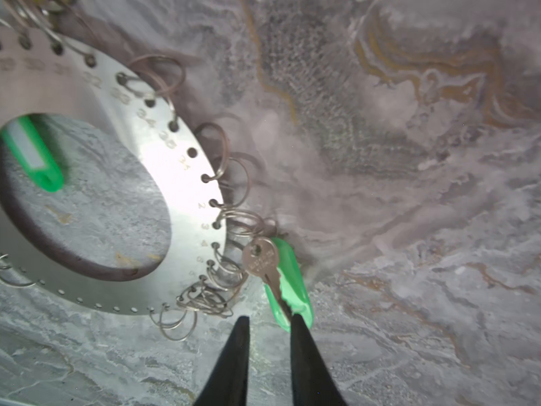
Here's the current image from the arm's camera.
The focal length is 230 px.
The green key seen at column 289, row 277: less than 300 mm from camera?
yes
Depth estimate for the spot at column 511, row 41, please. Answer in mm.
81 mm
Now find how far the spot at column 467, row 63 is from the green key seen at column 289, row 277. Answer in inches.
4.2 in
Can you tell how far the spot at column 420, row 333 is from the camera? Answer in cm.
14.4 cm
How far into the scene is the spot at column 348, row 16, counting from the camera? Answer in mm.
81 mm
